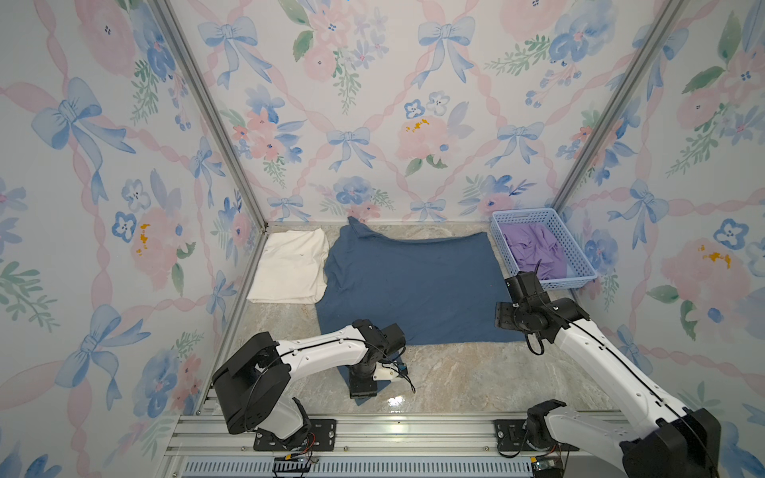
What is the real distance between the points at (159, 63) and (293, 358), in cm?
78.0
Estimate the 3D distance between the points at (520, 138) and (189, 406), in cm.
128.6
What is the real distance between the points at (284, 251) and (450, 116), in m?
0.74
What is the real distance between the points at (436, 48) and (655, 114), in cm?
60.1
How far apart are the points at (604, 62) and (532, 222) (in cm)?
55.7
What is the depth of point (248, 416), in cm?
42.6
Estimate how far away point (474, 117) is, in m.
0.93
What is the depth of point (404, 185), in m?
1.13
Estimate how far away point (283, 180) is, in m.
1.11
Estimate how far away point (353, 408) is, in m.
0.80
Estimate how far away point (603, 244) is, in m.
0.96
